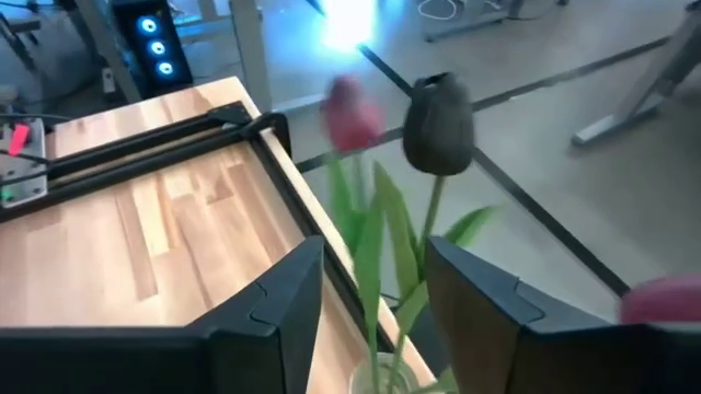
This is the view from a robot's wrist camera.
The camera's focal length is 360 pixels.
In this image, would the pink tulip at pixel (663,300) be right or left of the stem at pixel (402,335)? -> right
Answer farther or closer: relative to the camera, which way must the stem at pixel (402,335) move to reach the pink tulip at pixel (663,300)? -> closer
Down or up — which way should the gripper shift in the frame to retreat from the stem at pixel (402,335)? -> up
